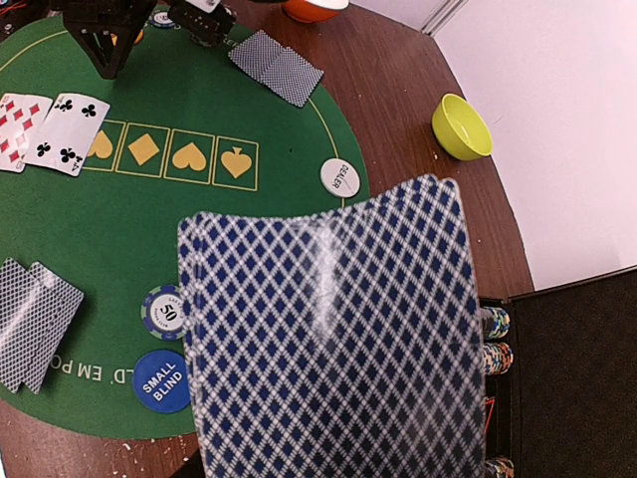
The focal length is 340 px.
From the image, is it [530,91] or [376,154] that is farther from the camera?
[530,91]

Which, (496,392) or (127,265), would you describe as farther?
(496,392)

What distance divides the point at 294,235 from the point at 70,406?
240 mm

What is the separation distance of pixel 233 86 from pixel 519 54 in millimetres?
531

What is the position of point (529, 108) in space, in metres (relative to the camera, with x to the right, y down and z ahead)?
(0.372, -0.232, 0.503)

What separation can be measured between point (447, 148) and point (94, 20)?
460 mm

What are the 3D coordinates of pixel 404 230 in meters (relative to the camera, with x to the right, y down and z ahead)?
(0.016, -0.001, 0.067)

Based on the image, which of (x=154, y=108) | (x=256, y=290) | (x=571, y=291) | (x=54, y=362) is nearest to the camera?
(x=256, y=290)

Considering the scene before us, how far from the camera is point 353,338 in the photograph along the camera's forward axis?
63 mm

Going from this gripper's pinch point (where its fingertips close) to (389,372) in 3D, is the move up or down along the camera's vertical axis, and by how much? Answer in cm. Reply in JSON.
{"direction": "up", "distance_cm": 2.9}

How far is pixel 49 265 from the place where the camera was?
20.2 centimetres

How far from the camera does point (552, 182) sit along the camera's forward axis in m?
0.47

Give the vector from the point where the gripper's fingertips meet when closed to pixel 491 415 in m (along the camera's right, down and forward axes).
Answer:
(0.195, 0.155, 0.232)

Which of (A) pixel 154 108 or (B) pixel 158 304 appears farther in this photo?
(A) pixel 154 108

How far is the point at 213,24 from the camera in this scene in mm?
215

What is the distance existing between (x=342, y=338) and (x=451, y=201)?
0.04 metres

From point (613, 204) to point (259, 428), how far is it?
567 millimetres

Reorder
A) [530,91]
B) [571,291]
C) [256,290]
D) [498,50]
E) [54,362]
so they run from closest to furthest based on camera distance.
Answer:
[256,290], [54,362], [571,291], [530,91], [498,50]

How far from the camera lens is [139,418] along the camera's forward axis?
199 mm

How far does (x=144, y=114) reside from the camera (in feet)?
0.93

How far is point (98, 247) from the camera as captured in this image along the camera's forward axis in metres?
0.23

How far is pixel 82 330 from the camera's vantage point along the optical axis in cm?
20.1

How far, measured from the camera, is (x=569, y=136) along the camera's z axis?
440mm

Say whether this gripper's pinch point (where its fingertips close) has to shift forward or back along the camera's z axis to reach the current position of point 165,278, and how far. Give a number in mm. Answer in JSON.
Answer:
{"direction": "forward", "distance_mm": 155}

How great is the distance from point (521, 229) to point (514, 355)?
25.9 cm

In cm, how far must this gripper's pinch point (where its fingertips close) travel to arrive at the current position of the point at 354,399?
4.1

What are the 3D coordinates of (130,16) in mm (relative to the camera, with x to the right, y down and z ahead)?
(-144, -164, 187)
